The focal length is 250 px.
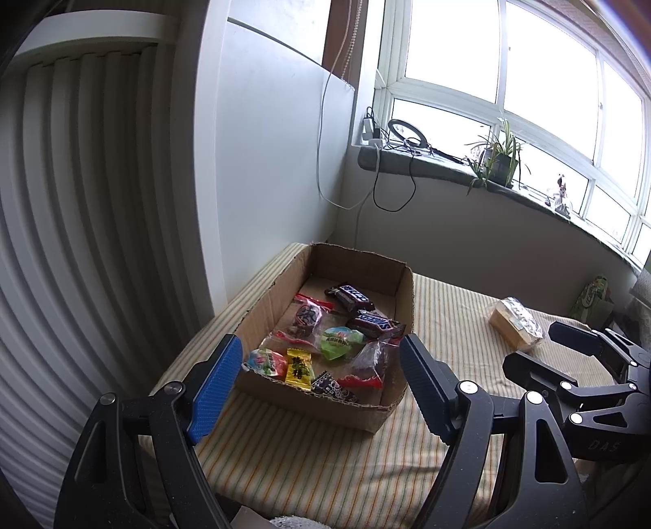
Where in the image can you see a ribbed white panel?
(81,204)

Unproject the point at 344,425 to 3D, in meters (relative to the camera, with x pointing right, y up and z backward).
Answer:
(0.023, -0.151, -0.208)

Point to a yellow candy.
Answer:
(299, 366)

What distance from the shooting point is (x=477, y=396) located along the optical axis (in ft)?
0.207

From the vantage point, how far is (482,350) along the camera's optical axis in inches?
12.35

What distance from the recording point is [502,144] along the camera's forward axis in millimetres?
603

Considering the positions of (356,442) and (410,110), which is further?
(410,110)

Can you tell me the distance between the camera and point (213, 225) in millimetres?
278

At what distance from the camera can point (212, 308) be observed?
0.316m

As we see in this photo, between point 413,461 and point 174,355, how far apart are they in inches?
18.17

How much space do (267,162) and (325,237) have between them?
0.475 meters

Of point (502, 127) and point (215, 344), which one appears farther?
point (502, 127)

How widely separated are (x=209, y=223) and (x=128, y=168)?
5.96 inches

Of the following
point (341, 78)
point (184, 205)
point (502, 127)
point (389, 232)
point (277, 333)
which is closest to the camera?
point (184, 205)

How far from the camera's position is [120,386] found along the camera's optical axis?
11.51 inches

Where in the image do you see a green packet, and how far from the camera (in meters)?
[340,342], 0.284 meters

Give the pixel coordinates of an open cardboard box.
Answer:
(401,301)

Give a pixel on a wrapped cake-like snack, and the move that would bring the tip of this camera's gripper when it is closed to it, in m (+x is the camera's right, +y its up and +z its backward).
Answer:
[517, 326], offset (0.333, -0.061, -0.186)

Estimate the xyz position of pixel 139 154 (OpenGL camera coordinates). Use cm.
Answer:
(-23.2, 14.9, -23.4)

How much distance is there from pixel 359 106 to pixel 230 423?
90.3 cm

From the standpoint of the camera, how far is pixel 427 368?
0.083m

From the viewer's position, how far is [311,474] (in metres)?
0.169
